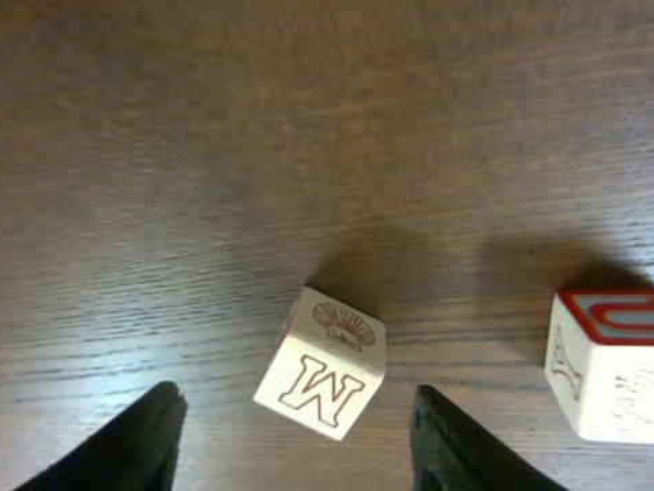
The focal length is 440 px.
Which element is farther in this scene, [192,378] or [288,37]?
[192,378]

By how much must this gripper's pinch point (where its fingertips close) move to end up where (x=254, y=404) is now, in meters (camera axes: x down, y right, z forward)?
(0.028, -0.021, 0.077)

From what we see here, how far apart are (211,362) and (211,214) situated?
5.9 centimetres

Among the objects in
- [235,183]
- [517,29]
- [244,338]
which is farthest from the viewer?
[244,338]

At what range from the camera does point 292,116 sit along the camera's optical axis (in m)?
0.13

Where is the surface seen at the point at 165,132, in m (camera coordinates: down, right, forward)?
(-0.036, -0.051, 0.136)

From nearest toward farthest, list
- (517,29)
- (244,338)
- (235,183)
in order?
(517,29) < (235,183) < (244,338)

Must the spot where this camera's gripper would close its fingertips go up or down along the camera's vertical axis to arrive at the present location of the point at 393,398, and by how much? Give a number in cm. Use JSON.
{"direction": "down", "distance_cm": 2.1}

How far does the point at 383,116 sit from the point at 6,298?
0.16 metres

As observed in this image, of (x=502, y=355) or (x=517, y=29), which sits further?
(x=502, y=355)

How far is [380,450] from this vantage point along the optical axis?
0.17 metres

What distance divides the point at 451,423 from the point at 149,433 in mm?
51

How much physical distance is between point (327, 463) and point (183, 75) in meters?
0.15

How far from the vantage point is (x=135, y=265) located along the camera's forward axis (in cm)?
15.5

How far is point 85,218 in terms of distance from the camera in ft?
0.49

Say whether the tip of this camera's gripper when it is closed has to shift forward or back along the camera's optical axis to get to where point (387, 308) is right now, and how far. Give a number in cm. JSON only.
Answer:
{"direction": "forward", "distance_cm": 5.6}

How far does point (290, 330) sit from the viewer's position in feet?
0.41

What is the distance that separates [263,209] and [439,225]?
0.06 m

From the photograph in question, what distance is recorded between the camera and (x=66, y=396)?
0.18m

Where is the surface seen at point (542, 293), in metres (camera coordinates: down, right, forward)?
(0.015, 0.067, 0.142)

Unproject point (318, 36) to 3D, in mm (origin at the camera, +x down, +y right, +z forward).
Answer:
(-58, -3, 122)

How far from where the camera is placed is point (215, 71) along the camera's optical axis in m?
0.13

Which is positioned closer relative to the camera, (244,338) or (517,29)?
(517,29)

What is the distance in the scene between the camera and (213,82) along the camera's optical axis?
0.13 m

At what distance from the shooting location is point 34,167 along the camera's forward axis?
14.5 centimetres

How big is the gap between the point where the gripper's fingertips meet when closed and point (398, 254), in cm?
6.5

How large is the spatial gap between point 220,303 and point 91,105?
0.08 metres
